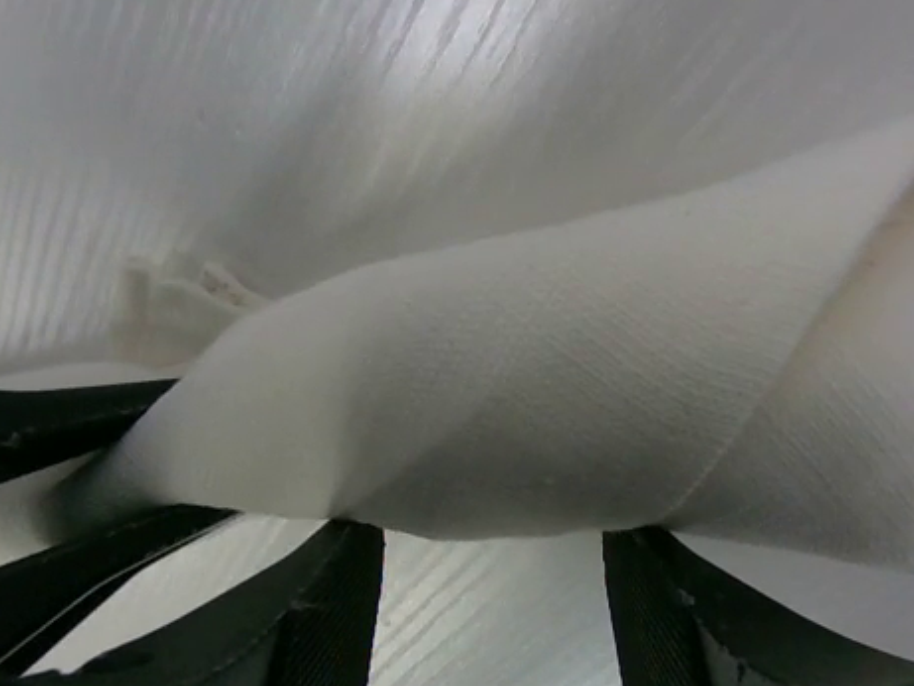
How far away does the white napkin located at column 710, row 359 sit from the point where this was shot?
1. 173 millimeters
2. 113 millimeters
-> 2.
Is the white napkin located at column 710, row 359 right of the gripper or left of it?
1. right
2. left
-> 1.
